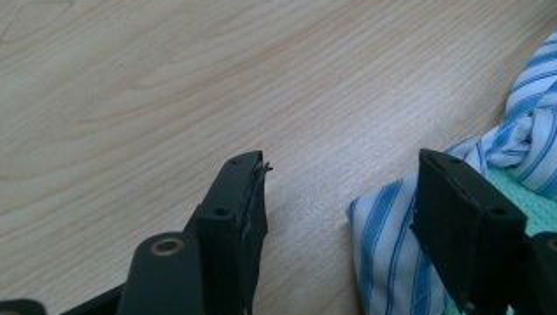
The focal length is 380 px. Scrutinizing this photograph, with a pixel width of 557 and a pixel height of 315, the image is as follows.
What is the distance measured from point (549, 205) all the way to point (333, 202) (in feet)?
0.20

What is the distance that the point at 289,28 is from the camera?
148 mm

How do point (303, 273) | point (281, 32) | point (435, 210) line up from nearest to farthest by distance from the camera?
1. point (435, 210)
2. point (303, 273)
3. point (281, 32)

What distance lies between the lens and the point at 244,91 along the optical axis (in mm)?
139

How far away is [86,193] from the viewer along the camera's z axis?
129mm

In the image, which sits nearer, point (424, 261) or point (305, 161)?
point (424, 261)

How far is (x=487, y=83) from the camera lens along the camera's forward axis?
0.14 metres

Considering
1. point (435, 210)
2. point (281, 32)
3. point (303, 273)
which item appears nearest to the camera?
point (435, 210)

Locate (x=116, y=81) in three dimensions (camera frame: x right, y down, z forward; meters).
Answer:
(-0.059, -0.028, 0.143)

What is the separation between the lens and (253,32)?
5.83 inches

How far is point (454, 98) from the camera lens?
0.439 feet

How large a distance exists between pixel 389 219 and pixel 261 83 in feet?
0.23

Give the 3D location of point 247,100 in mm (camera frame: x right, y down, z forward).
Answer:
(-11, -20, 138)

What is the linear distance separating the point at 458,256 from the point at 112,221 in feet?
0.34

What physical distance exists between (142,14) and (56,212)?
8.1 centimetres

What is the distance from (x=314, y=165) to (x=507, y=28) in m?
0.10

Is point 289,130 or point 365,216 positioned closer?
point 365,216

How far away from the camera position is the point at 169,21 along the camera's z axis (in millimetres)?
152

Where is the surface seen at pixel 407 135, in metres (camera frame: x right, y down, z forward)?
(0.045, -0.008, 0.130)

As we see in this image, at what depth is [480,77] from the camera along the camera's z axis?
0.447 ft

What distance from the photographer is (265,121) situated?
0.14 meters

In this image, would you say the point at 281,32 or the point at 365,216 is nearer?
the point at 365,216
